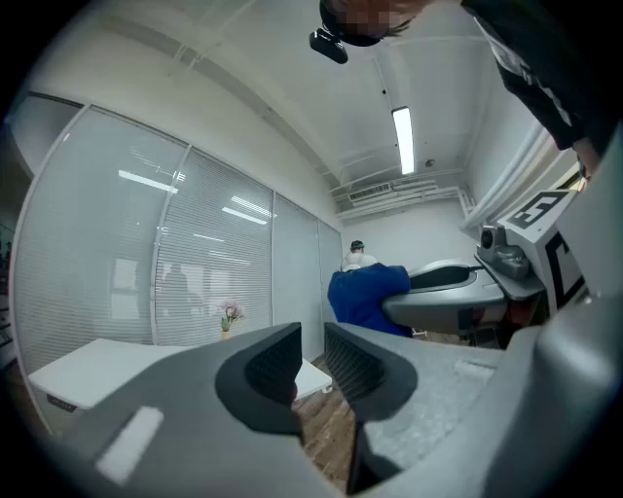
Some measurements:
the spot at pixel (381, 207) camera depth (m): 2.99
viewer distance to the spot at pixel (228, 224) (m): 1.23
closer one (the spot at pixel (200, 242), the spot at pixel (243, 282)): spot at pixel (200, 242)
